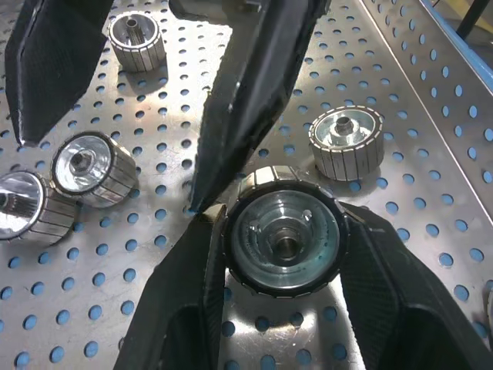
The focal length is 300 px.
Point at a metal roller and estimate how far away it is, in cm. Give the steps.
Position in the image: (347, 136)
Endpoints: (345, 106), (347, 180)
Size in the image = √((347 - 345)² + (180 - 106)²) = 74 px
Physical size ≈ 3.8 cm
Distance = focal length × physical size / size in the image = 300 × 3.8 / 74 = 15.4 cm
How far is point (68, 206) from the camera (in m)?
0.149
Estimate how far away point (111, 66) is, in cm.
21.2
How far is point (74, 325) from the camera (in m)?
0.129
